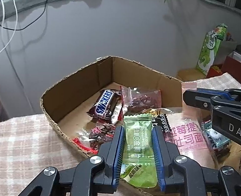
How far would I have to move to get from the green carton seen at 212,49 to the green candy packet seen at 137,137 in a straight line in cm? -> 82.5
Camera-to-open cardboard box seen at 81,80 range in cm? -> 25.5
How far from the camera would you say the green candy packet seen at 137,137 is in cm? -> 11.8
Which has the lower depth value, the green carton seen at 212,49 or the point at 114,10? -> point at 114,10
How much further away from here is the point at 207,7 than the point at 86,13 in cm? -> 10.2
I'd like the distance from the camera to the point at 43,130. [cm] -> 22.9
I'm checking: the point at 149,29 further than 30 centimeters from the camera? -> yes
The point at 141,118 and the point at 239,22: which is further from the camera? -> point at 239,22
